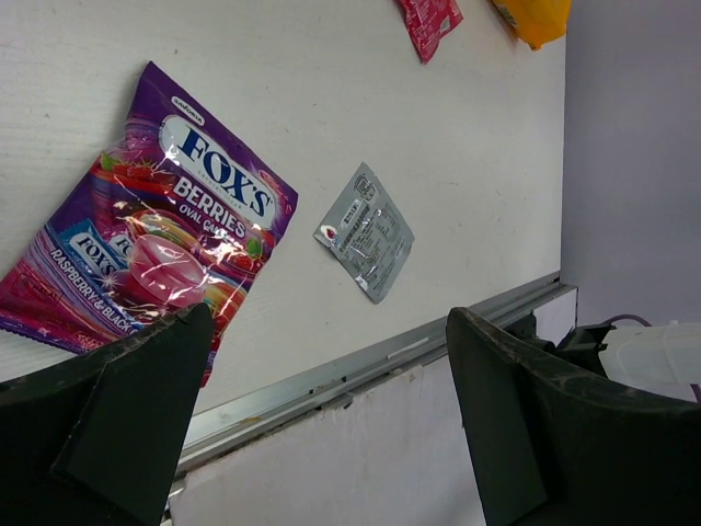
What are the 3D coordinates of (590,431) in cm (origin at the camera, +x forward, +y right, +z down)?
(6.2, 3.6, 2.4)

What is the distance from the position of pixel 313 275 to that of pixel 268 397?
0.11 m

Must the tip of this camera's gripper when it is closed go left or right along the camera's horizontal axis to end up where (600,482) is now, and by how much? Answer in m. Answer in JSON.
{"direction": "right", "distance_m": 0.043}

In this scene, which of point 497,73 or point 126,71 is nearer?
point 126,71

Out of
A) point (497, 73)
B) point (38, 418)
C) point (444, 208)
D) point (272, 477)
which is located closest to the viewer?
point (38, 418)

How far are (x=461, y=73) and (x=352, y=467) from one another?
1.455ft

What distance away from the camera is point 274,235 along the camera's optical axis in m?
0.30

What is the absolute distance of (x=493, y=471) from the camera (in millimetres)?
104

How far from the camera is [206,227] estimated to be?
26.0 centimetres

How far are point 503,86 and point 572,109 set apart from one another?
0.27 metres

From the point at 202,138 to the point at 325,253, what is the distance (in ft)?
0.49

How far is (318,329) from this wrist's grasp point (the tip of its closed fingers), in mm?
229

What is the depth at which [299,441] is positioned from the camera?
369 millimetres

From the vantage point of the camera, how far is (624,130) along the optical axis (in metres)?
0.70

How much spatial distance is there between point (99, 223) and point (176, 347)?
14.1 cm

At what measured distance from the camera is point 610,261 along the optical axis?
0.76 metres

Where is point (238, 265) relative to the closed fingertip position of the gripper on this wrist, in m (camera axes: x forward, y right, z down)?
(0.127, -0.061, -0.018)

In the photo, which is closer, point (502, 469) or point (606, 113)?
point (502, 469)

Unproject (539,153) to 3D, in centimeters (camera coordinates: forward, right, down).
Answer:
(65.9, 30.4, -17.4)

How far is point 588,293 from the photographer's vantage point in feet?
2.60

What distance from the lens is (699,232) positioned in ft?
2.17

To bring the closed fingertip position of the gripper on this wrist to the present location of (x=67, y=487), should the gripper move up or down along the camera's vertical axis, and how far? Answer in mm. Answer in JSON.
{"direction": "down", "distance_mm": 22}

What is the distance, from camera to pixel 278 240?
31.3 centimetres

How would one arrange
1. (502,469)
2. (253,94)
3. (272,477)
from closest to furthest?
(502,469), (253,94), (272,477)

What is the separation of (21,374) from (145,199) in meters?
0.11

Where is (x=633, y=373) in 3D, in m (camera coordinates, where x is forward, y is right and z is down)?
(0.476, 0.326, 0.119)
